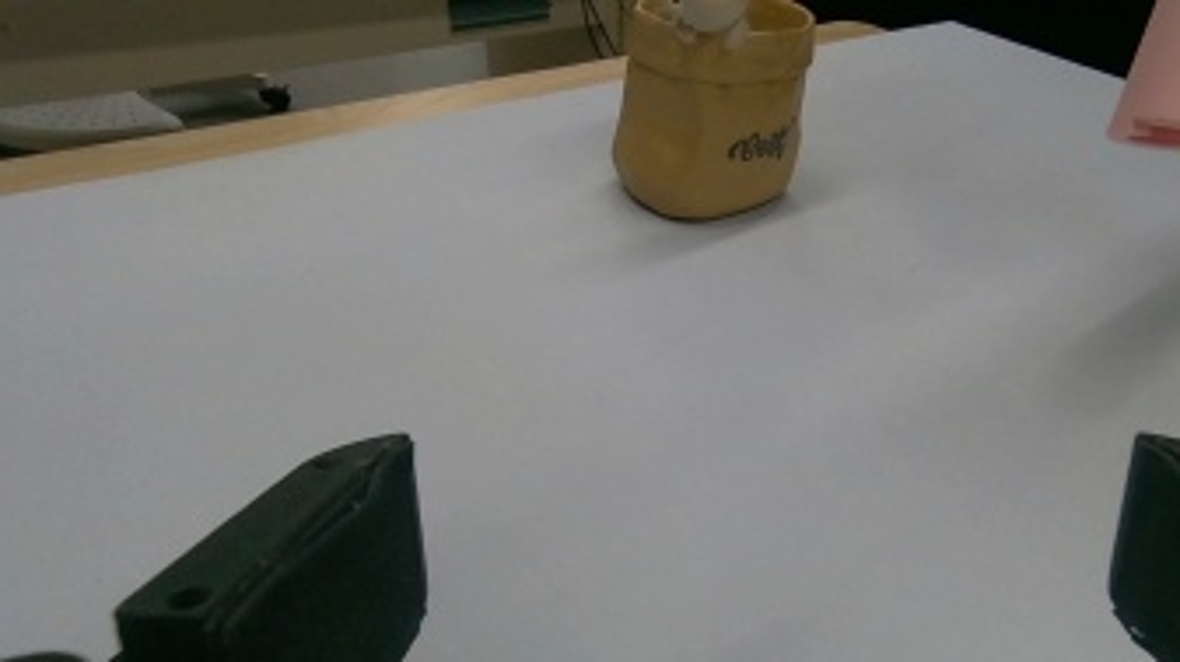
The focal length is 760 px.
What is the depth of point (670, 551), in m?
0.20
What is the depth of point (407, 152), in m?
0.37
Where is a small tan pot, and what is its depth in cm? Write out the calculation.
Pixel: (705, 148)
Edge pixels: (623, 96), (800, 118)
Size in the image = √((800 − 623)² + (118 − 96)²) = 178 px
Actual size ≈ 7.6 cm
Distance from the camera = focal length × actual size / size in the image = 760 × 7.6 / 178 = 32.4 cm
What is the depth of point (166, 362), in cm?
23.8
